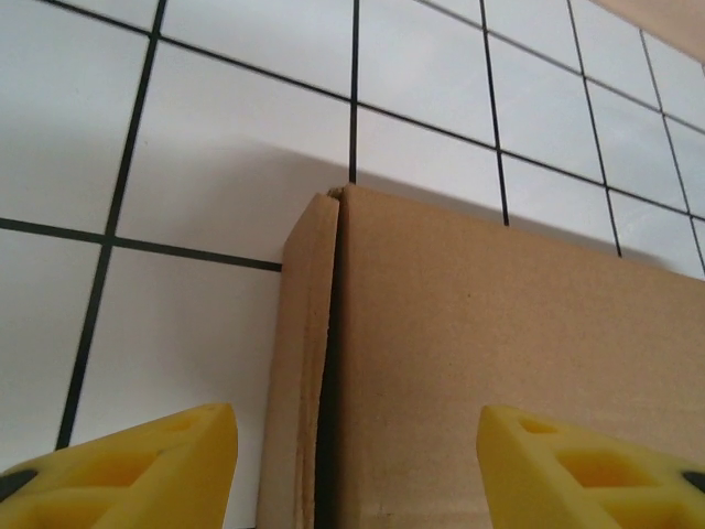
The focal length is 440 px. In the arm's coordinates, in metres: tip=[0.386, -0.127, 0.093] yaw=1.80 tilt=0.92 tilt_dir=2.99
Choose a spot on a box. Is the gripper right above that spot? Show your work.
Box: at (456, 313)
Where the gripper would land: (308, 427)
Error right in the picture ~ 0.051 m
Error up in the picture ~ 0.037 m
Picture right, in the arm's axes = (cos(yaw), sin(yaw)) = (cos(1.80), sin(1.80)) = (-0.227, 0.974)
Picture up, in the arm's axes = (-sin(yaw), cos(yaw)) = (-0.974, -0.227)
Move = error right * picture right + error up * picture up = 0.051 * (-0.227, 0.974) + 0.037 * (-0.974, -0.227) = (-0.048, 0.041) m
New position = tip + move = (0.386, -0.127) + (-0.048, 0.041) = (0.338, -0.086) m
Length of the move = sqrt((-0.048)**2 + 0.041**2) = 0.063 m
Lined up (within 0.02 m)? 0.063 >= 0.02, so no
